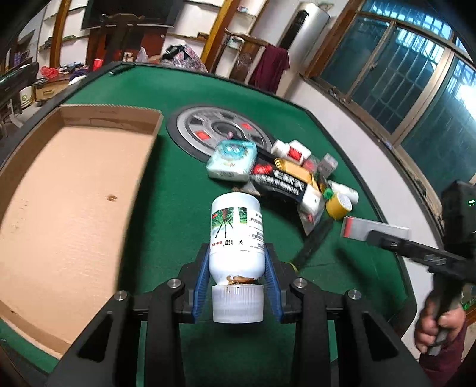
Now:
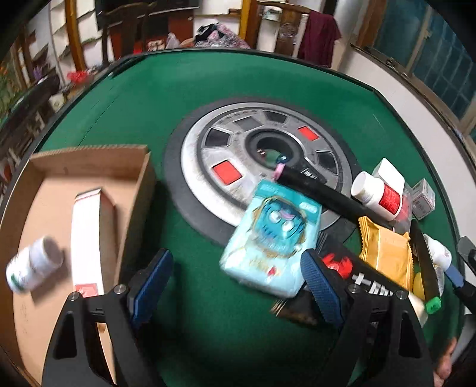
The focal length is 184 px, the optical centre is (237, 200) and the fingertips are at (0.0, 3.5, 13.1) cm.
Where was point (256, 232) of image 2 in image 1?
[221, 154]
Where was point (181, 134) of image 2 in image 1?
[173, 116]
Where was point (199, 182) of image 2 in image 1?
[188, 137]
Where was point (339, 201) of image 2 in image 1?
[264, 154]
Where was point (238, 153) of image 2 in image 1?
[207, 128]
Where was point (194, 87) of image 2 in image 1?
[176, 93]
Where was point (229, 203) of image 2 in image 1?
[205, 147]
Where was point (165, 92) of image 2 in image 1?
[155, 93]
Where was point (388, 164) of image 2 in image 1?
[298, 142]
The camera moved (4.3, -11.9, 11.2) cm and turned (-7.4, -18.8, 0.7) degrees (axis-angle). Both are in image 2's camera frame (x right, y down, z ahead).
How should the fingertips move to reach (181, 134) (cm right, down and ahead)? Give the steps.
Match in image 1: (173, 116)
Lens distortion: too large to triangulate
Estimated depth ≈ 18.5 cm
Right of the camera ≈ -6.1 cm
Down from the camera ≈ -7.2 cm
Offset = (right, down, depth) − fingertips = (-6.1, -7.2, 18.5) − (0.0, 3.5, 13.1) = (-6.1, -10.7, 5.4) cm
Is that point where the fingertips would close? no
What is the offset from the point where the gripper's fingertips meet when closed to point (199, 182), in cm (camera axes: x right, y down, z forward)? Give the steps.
Match in image 1: (188, 137)
Lens distortion: too large to triangulate
Estimated depth ≈ 15.4 cm
Right of the camera = (x − centre x) × depth / focal length = (199 − 237) × 15.4 / 184 = -3.2 cm
Down from the camera = (y − centre y) × depth / focal length = (182 − 200) × 15.4 / 184 = -1.5 cm
Offset = (right, down, depth) − fingertips = (-3.2, -1.5, 15.4) − (0.0, 3.5, 13.1) = (-3.2, -5.0, 2.3) cm
Is that point where the fingertips would close? no
